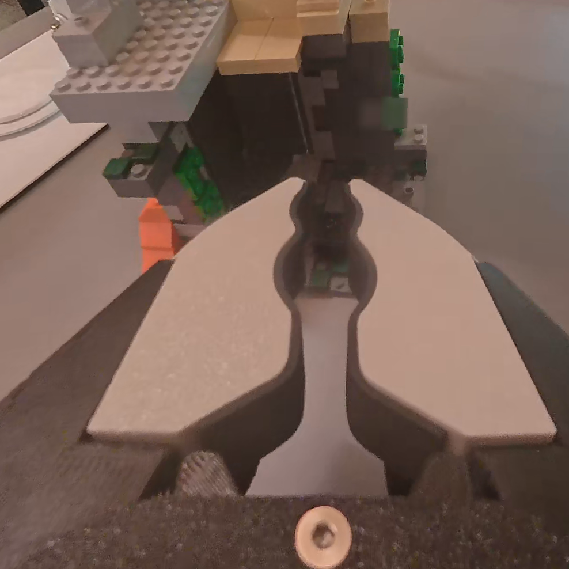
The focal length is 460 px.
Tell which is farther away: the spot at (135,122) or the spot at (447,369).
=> the spot at (135,122)
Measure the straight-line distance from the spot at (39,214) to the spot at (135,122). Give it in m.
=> approx. 0.144m
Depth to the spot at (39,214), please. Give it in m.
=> approx. 0.279m
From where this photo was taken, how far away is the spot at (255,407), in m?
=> approx. 0.071m
